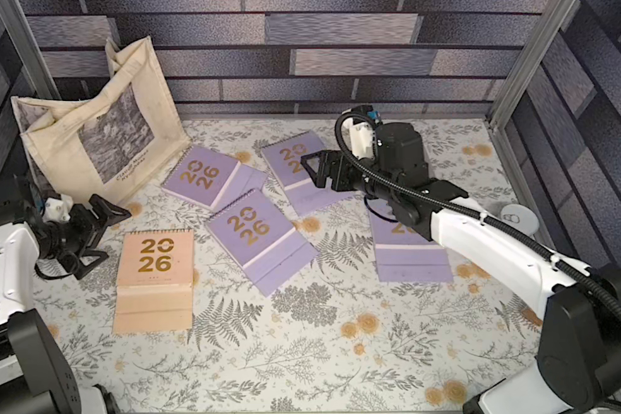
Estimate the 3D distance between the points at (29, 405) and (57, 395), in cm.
2.7
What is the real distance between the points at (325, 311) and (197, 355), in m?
0.259
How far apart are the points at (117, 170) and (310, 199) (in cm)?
44.4
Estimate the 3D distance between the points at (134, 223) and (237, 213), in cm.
23.4
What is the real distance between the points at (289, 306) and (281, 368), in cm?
11.9
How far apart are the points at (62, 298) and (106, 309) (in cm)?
9.6
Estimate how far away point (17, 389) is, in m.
0.447
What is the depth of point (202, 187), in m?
1.076
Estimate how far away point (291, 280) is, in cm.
94.3
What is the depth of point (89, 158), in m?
0.945
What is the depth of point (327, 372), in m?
0.834
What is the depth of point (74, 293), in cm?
92.1
